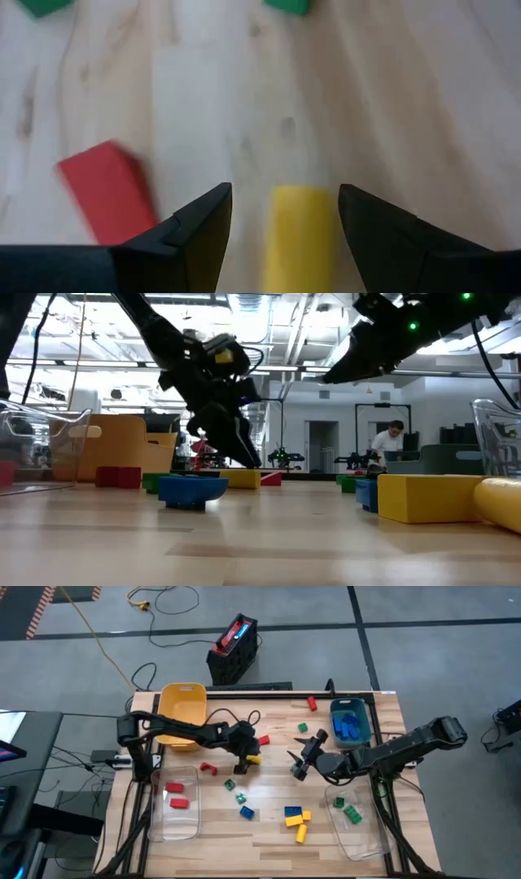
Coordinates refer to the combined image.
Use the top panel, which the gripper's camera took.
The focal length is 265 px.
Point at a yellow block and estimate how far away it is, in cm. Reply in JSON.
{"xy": [300, 236], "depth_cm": 11.1}
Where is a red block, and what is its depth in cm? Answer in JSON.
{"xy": [106, 191], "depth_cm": 13.0}
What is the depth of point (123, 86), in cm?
17.2
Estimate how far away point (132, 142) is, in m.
0.16
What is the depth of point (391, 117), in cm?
15.7
